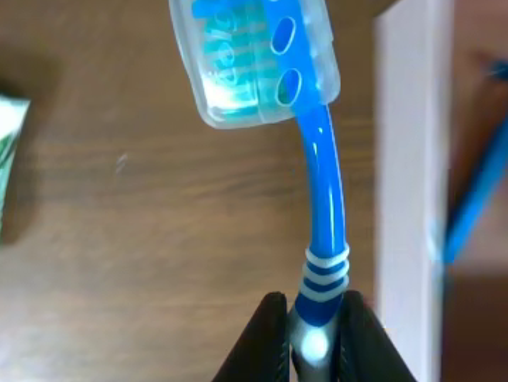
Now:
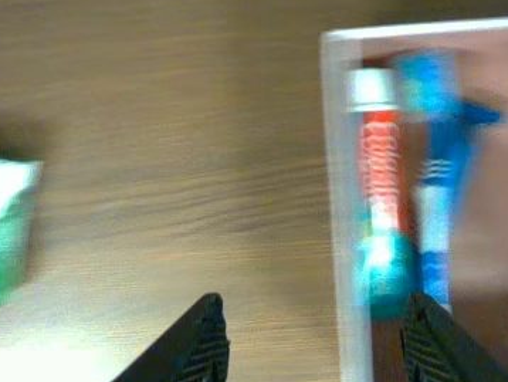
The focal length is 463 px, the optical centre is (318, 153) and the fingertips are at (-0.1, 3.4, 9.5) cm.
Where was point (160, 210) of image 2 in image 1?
[172, 167]
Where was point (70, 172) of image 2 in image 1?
[66, 119]
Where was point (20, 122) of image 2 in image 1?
[10, 55]
